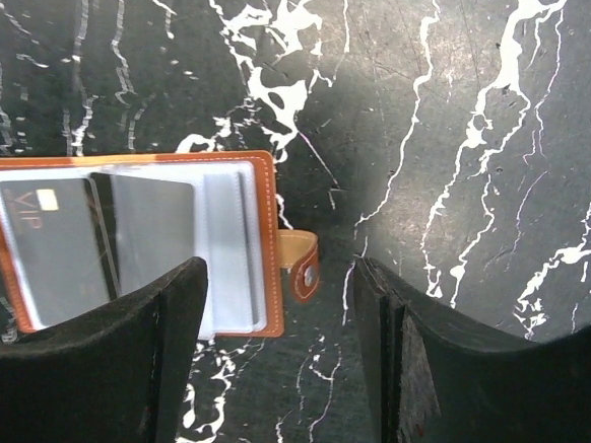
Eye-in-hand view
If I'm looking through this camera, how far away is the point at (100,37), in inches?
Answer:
approximately 7.2 inches
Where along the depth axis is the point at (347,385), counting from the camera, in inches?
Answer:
approximately 9.3 inches
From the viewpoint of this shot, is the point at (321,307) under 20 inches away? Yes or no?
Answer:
yes
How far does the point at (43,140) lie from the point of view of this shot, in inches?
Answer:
approximately 8.0 inches
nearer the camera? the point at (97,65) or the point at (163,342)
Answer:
the point at (163,342)
